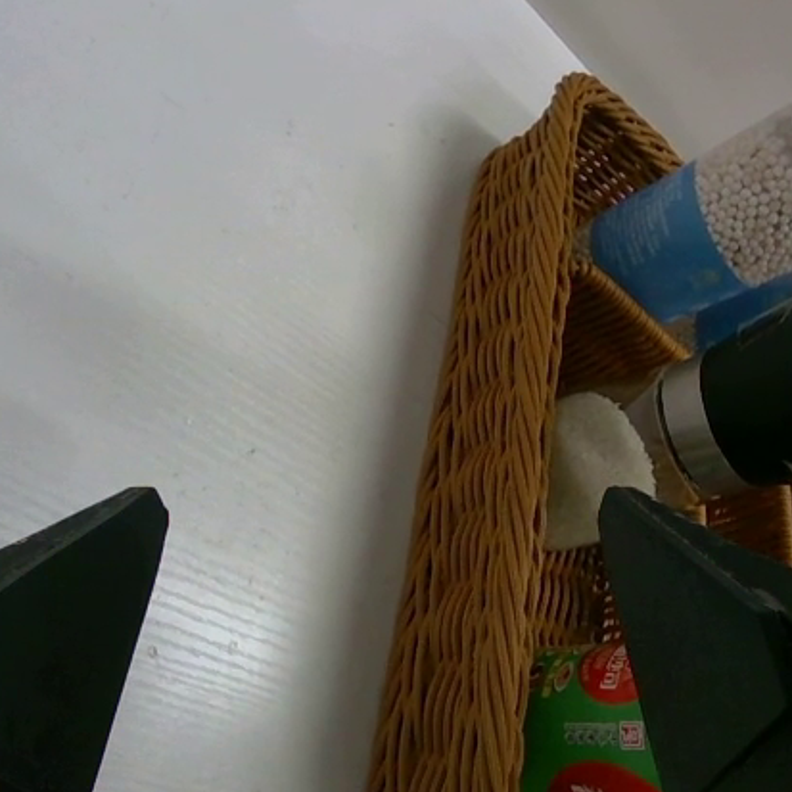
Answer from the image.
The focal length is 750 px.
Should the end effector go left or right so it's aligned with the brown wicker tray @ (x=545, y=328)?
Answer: Right.
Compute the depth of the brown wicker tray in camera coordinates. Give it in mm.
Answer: Roughly 262 millimeters.
